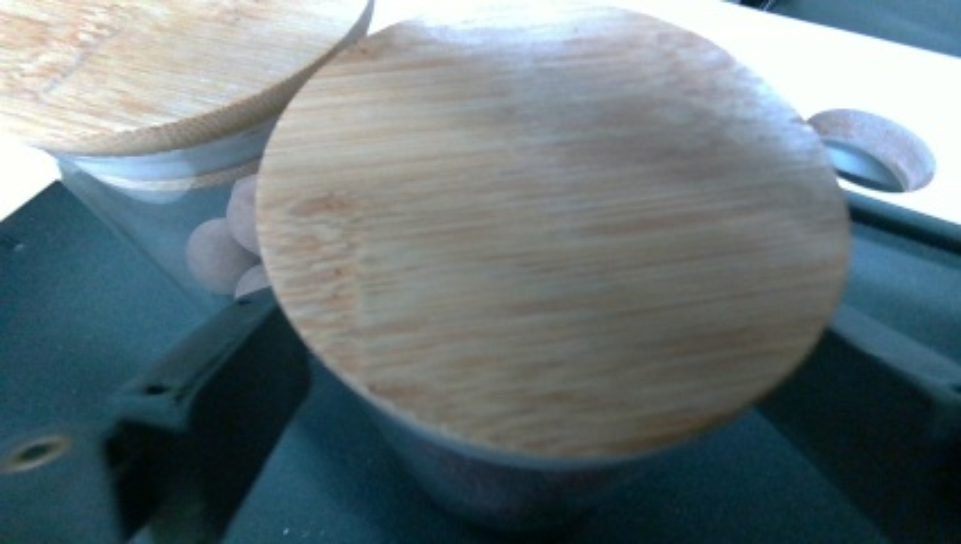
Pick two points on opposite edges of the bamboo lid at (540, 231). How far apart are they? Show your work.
True span ≈ 5.8 cm
Edge pixels: (259, 231), (846, 231)
Apparent span = 846 - 259 = 587 px
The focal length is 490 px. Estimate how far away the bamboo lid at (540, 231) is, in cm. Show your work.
Depth = focal length · true span / apparent span = 490 · 5.8 / 587 = 4.8 cm
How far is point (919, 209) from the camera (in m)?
0.177
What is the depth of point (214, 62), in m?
0.070
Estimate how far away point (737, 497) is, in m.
0.119
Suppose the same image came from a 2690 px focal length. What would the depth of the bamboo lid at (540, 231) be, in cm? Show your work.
Depth = focal length · true span / apparent span = 2690 · 5.8 / 587 = 26.6 cm
